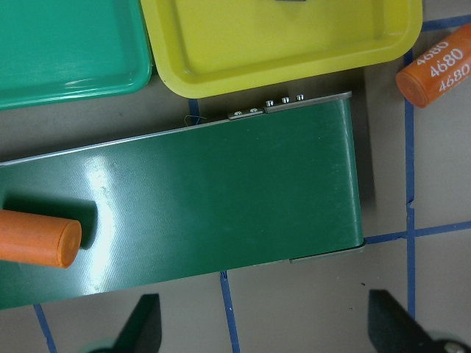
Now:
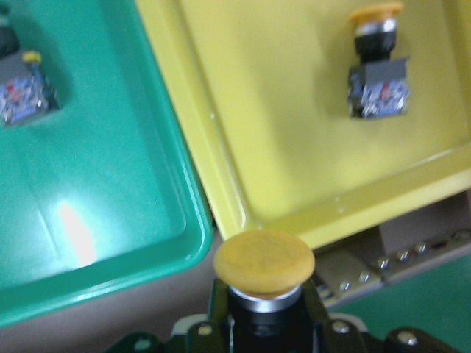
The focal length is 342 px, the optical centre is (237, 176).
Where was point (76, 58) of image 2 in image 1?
out of view
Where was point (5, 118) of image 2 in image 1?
out of view
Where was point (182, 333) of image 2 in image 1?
on the gripper
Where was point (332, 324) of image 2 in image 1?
on the gripper
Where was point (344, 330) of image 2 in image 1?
on the gripper
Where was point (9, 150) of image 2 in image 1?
out of view
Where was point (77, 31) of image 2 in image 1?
out of view
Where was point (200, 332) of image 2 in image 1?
on the gripper
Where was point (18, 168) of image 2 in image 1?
out of view
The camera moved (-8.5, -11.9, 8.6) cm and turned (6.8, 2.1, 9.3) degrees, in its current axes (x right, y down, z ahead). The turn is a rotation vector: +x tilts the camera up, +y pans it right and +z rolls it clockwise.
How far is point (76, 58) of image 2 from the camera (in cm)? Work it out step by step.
Same point in image 1: out of view, so can't triangulate
Estimated depth ≈ 28.6 cm
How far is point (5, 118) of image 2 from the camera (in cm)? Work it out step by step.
Same point in image 1: out of view, so can't triangulate
Estimated depth ≈ 26.1 cm
